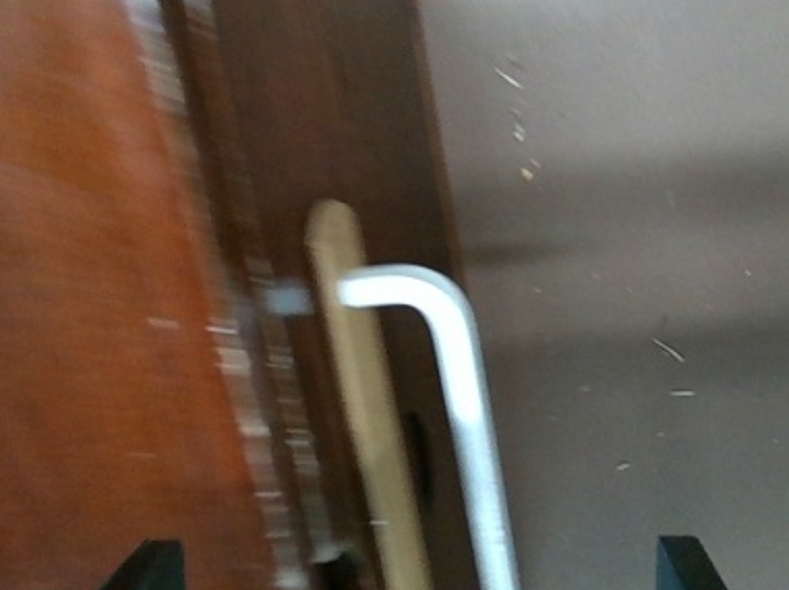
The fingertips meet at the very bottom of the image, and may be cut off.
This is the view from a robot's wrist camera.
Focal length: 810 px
The left/right displacement of the handle relative to the tool tip is 0.005 m to the left.
In end-effector coordinates, the vertical delta from the gripper's pointing axis to the handle is 0.052 m up.
The scene depth at the handle is 0.211 m.
